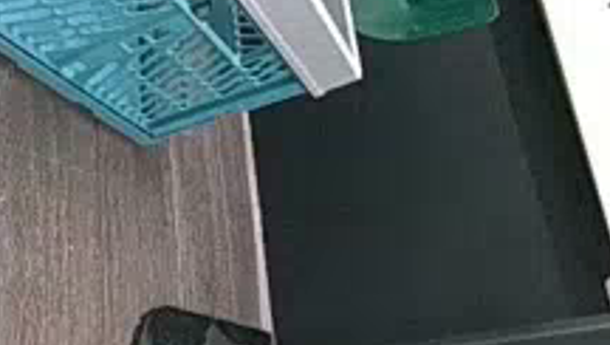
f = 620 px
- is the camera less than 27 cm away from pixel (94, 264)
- no
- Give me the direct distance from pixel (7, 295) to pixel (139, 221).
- 13.2 cm
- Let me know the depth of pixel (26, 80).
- 33.3 cm
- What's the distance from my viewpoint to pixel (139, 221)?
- 40.2 cm
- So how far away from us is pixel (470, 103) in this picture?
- 52.5 cm
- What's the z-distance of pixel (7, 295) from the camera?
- 27.6 cm
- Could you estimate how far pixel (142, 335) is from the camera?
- 36.2 cm
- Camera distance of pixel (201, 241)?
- 47.3 cm
